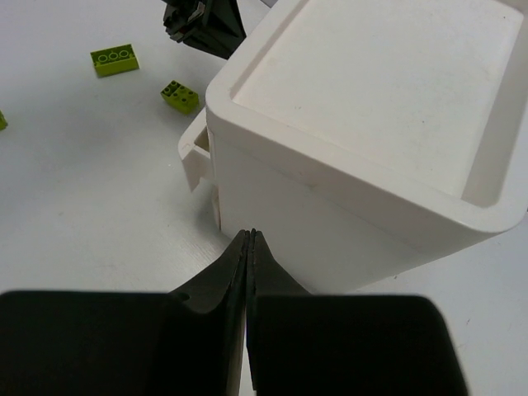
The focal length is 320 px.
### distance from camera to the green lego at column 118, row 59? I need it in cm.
About 50.8 cm.

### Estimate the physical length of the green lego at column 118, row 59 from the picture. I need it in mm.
About 63 mm, I think.

